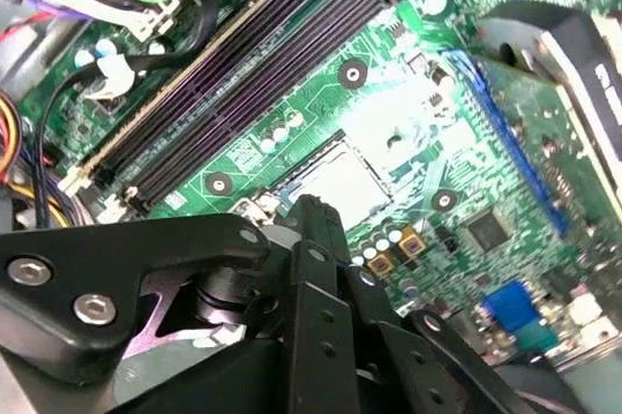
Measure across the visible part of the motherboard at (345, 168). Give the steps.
Physical span ≈ 20.9 cm
Edge pixels: (55, 168), (614, 168)
Span in pixels = 614 − 55 = 559 px
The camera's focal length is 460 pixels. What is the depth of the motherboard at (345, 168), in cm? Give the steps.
Distance = focal length × physical span ÷ span in pixels = 460 × 20.9 ÷ 559 = 17.2 cm
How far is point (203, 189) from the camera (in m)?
0.212
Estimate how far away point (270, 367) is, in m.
0.081
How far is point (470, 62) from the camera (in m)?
0.167
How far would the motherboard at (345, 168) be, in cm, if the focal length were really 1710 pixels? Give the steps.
Distance = focal length × physical span ÷ span in pixels = 1710 × 20.9 ÷ 559 = 63.9 cm
